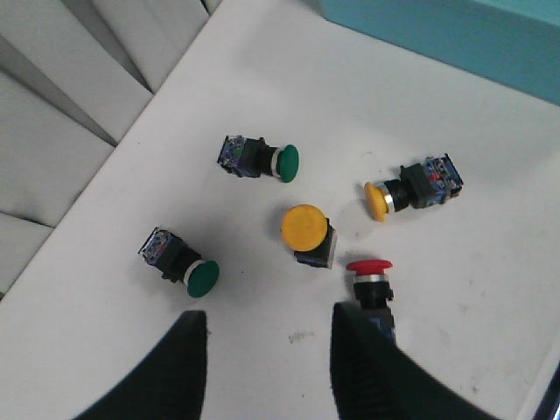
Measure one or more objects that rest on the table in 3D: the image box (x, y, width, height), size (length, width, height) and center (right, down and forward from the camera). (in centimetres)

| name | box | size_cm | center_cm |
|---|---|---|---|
| green push button switch | [187, 261, 33, 37] | [3.8, 1.5, 3.4] | [-7.3, 6.8, 42.8] |
| green push button switch | [276, 144, 23, 39] | [3.5, 1.5, 3.4] | [0.9, -4.4, 43.6] |

